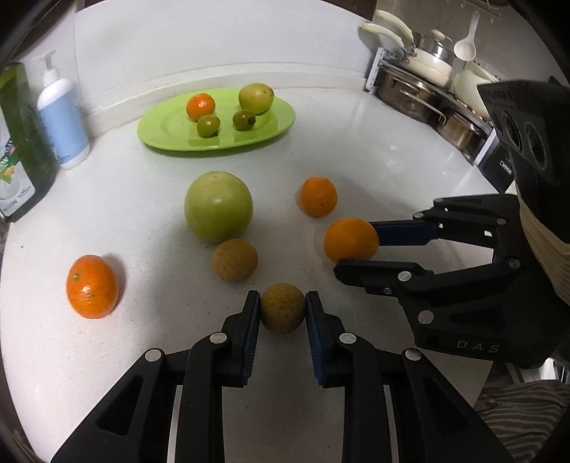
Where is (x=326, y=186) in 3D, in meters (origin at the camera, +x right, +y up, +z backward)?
(0.036, 0.044, -0.168)

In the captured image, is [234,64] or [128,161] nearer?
[128,161]

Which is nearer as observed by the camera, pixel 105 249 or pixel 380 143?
pixel 105 249

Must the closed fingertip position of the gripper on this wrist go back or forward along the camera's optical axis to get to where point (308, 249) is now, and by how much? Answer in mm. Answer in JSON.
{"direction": "forward", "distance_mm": 34}

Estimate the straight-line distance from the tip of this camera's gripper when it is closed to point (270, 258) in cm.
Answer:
3.5

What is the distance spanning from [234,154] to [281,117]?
0.095m

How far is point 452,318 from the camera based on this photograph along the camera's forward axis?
62mm

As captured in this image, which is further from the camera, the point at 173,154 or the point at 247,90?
the point at 247,90

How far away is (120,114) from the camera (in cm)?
24.2

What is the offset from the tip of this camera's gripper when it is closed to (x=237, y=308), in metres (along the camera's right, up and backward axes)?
(-0.028, -0.007, -0.001)

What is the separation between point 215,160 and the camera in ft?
0.698

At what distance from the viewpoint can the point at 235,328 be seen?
3.39 inches

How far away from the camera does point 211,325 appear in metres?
0.122

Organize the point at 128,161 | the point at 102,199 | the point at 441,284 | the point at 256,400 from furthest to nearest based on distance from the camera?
the point at 128,161 → the point at 102,199 → the point at 256,400 → the point at 441,284

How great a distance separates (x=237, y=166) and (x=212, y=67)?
0.890ft

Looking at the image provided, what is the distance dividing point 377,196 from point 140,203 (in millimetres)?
237

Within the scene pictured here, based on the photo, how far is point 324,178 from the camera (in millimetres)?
174

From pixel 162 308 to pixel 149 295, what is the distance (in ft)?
0.047

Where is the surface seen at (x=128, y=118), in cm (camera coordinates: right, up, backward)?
(-26.1, 20.8, -25.7)

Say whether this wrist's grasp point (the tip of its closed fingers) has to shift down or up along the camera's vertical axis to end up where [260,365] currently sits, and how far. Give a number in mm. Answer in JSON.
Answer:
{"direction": "down", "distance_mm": 38}

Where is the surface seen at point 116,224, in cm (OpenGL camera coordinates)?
(-14.5, 1.5, -15.1)

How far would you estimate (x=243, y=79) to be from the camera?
0.339 meters

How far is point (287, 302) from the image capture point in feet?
0.343

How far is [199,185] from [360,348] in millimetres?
126

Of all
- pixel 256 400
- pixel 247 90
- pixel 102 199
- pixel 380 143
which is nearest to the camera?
pixel 256 400

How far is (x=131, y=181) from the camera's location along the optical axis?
7.18 inches

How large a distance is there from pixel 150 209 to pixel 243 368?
0.160 m
